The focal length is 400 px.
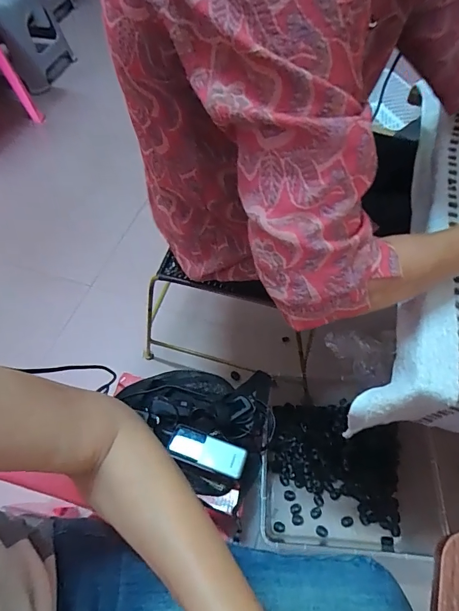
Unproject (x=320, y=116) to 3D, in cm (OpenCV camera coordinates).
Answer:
(6.2, -12.9, 27.1)

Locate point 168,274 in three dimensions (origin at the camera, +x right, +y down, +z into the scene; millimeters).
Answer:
(-101, -51, 659)

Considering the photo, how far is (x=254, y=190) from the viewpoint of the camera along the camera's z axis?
0.33m

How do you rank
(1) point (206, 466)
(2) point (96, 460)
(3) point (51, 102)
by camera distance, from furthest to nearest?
(3) point (51, 102) > (1) point (206, 466) > (2) point (96, 460)

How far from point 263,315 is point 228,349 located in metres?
0.12

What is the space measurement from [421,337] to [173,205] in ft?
1.10

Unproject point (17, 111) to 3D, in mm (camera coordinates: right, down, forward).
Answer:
(-757, -695, 1420)

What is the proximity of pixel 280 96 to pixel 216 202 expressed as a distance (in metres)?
0.22

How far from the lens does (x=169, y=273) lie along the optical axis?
2.165ft

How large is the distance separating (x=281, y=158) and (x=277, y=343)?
0.69 m

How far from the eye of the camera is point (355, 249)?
319 mm

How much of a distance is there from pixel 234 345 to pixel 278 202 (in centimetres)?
69.5

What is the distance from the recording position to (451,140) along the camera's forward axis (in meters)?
0.57

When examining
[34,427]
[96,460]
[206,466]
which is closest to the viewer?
[34,427]

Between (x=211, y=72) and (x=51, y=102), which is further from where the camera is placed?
(x=51, y=102)

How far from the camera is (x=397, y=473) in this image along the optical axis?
0.77 meters

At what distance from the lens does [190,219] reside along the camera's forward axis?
528mm

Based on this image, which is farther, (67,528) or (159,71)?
(67,528)

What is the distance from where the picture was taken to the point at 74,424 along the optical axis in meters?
0.28

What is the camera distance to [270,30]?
25.6cm

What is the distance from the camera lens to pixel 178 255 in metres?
0.61

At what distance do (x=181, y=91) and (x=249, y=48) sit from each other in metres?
0.12

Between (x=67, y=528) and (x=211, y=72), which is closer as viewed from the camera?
(x=211, y=72)
